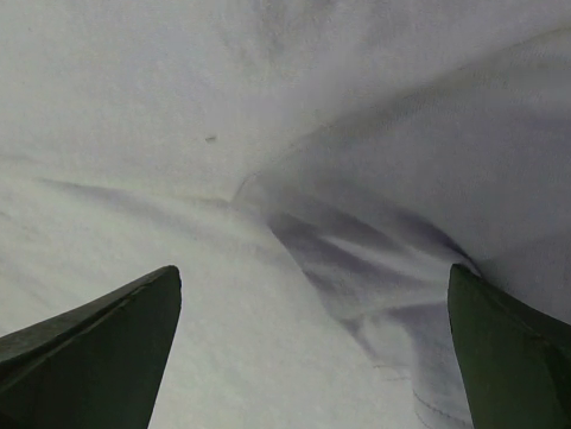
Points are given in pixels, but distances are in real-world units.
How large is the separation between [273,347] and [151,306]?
0.290ft

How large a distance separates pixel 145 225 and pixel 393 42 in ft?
0.424

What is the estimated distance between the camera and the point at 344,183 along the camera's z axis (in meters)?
0.147

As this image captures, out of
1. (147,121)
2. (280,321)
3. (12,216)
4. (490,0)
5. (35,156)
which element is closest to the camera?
(490,0)

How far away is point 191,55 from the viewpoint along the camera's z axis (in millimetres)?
152

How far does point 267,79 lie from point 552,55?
0.256ft

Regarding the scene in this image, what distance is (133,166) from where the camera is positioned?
18.8cm

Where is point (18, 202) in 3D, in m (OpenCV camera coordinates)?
(-0.130, -0.006, 0.240)

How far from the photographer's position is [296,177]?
154mm

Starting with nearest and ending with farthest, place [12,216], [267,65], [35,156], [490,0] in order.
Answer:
[490,0] < [267,65] < [35,156] < [12,216]

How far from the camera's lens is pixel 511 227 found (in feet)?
0.421

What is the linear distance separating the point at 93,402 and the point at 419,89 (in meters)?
0.107

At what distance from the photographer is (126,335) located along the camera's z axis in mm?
113

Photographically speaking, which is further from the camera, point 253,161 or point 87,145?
point 87,145

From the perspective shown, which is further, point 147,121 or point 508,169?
point 147,121

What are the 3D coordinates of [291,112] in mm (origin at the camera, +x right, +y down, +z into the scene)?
(2, -31, 144)

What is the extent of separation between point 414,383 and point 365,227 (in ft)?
0.230

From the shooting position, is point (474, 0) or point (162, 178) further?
point (162, 178)

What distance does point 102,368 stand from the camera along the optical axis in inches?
4.02

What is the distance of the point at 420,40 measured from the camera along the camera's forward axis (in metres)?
0.117

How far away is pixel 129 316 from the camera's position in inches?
4.52

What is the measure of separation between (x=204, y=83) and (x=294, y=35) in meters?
0.037

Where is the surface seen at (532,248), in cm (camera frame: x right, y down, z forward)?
(7.1, 1.0, 12.8)
